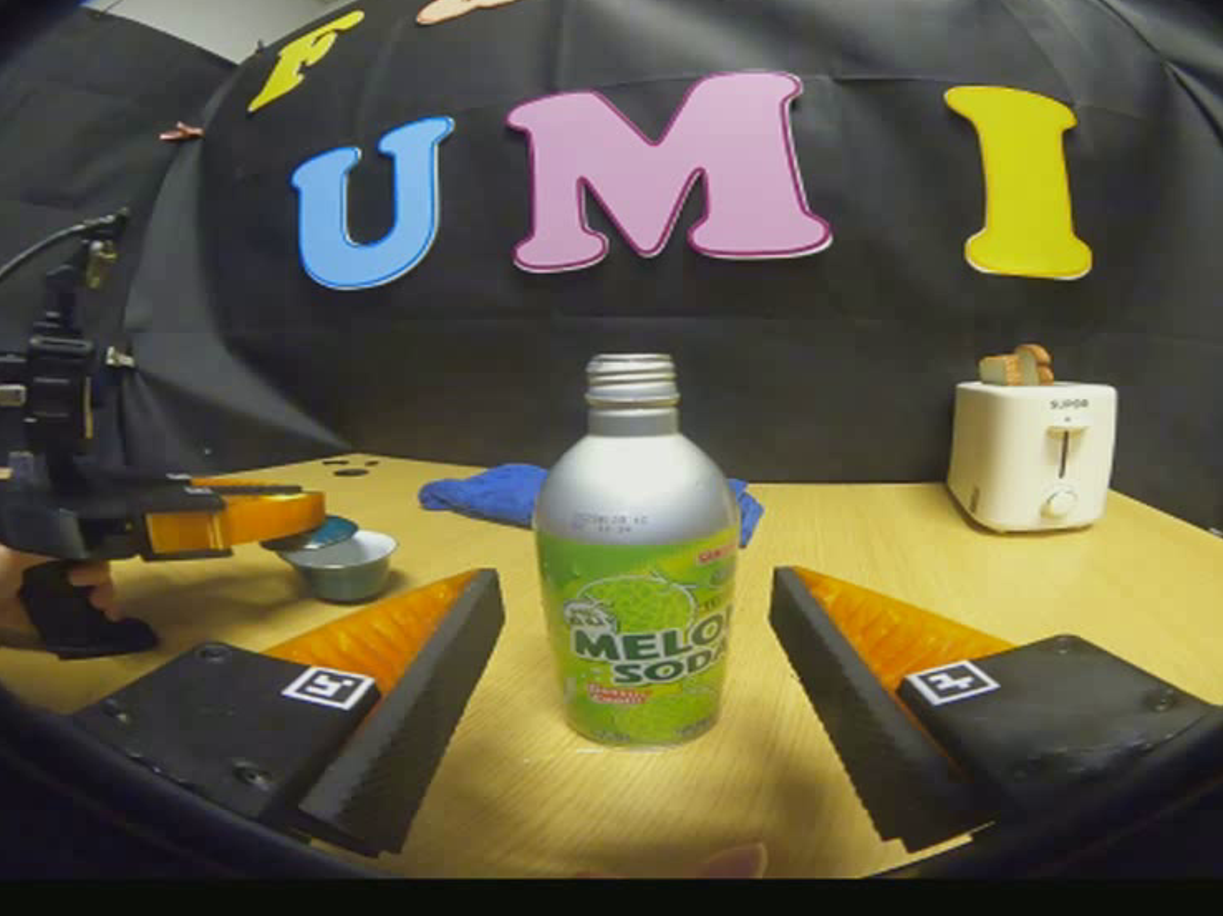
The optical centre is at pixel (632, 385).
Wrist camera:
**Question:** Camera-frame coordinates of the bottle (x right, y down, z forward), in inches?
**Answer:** 0.0, 2.1, 5.4

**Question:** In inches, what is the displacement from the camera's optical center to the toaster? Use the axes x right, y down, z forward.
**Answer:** 11.2, 2.1, 11.5

